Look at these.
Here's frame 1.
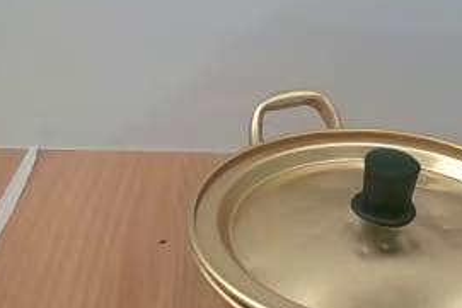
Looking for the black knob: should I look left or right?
Right

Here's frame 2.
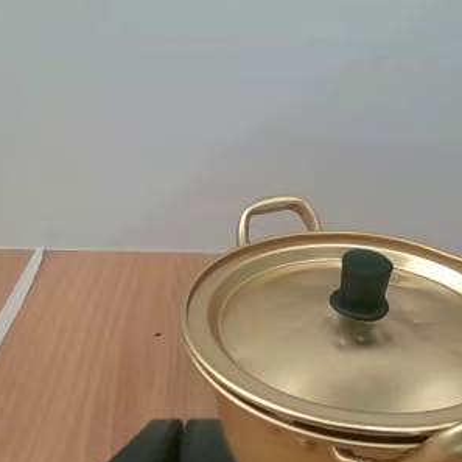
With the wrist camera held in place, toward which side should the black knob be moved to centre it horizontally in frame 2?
Left

